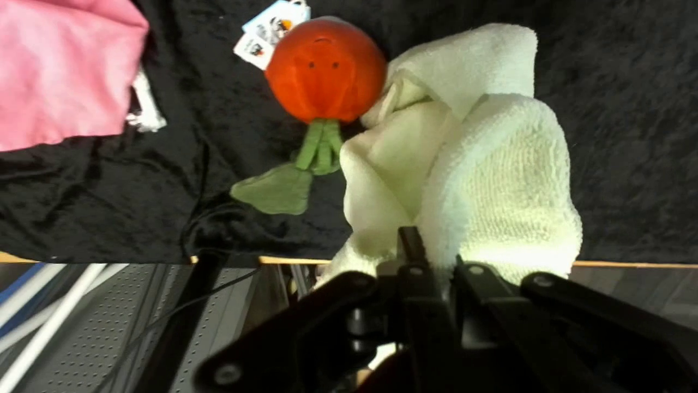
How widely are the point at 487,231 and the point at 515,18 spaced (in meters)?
0.210

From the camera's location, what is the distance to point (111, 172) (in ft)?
1.391

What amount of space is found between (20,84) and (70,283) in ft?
3.538

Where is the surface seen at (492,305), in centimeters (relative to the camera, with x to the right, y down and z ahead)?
(3.7, 2.8, 10.4)

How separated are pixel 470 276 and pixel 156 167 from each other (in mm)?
377

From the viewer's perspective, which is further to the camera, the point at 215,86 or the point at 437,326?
the point at 215,86

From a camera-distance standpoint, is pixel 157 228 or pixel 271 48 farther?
pixel 157 228

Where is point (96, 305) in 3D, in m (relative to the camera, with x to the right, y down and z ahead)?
(-0.835, 0.348, 1.313)

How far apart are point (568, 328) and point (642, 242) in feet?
1.291

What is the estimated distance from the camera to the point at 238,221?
44.7cm

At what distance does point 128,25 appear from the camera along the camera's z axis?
305 millimetres

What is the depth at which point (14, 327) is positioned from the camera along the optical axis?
41.03 inches

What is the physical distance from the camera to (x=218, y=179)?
0.417 metres

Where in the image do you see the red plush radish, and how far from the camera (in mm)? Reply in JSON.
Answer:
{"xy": [327, 71], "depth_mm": 265}

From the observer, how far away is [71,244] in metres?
0.509

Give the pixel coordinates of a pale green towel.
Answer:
(490, 153)

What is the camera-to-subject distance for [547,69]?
315 mm

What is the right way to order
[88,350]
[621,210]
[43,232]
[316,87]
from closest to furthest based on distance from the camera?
1. [316,87]
2. [621,210]
3. [43,232]
4. [88,350]

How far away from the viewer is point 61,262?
53.7 centimetres
